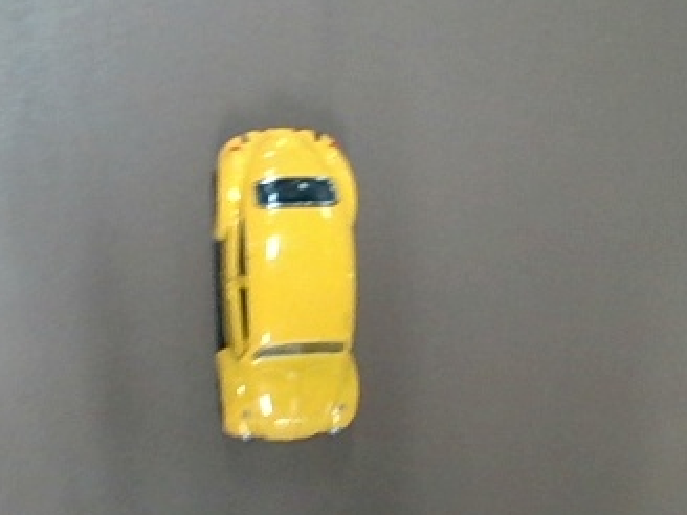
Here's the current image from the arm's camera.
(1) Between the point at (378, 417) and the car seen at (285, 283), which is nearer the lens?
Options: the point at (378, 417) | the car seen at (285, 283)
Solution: the car seen at (285, 283)
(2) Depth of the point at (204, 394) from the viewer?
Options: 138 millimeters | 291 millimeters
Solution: 291 millimeters
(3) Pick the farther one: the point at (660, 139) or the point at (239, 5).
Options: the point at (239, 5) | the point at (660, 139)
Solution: the point at (660, 139)
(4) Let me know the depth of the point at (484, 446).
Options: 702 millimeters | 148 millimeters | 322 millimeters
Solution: 322 millimeters
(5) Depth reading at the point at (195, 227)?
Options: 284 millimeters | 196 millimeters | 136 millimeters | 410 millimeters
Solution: 284 millimeters
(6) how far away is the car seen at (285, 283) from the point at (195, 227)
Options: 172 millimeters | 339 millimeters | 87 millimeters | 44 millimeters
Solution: 44 millimeters
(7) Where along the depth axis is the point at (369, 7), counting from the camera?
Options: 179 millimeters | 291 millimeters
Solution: 291 millimeters
